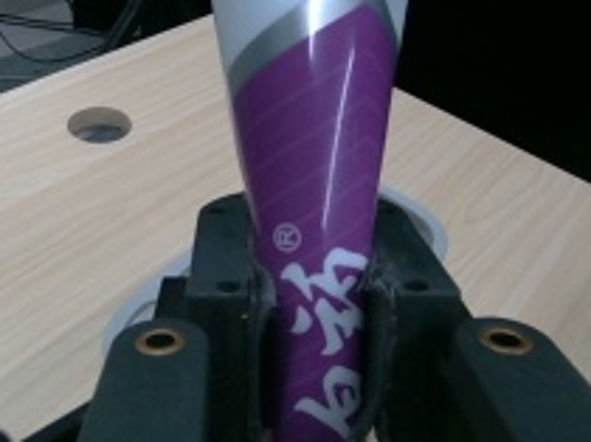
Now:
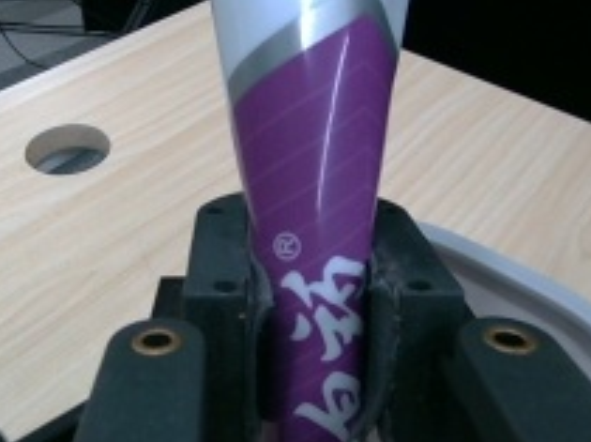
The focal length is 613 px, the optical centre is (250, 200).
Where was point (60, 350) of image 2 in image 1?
[101, 258]
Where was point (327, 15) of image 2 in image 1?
moved
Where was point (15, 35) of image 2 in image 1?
[5, 26]
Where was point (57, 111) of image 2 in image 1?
[87, 96]
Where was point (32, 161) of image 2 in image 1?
[70, 131]
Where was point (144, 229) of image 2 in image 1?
[157, 185]
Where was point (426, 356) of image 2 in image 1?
on the gripper
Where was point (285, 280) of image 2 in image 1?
moved
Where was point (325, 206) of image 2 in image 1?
moved
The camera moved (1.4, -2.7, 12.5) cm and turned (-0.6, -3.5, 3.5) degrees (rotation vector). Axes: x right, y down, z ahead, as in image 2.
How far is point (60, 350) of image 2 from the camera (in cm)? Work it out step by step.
In image 1: (101, 258)
Lens distortion: small
With the camera's turn undone = (101, 258) rotated by (0.6, 3.5, -3.5) degrees = (144, 259)
Parallax in y = 259 − 350 = -91 px
Pixels from centre = 259 − 200 = 59 px
Depth = (focal length × move down − pixels from centre × move ahead) / parallax = (613 × (-2.7) − 59 × 12.5) / (-91) = (-1655.1 − 737.5) / (-91) = -2392.6 / (-91) = 26.3 cm
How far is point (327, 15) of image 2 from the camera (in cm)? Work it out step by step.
In image 1: it moved, so can't triangulate
Depth ≈ 8.0 cm
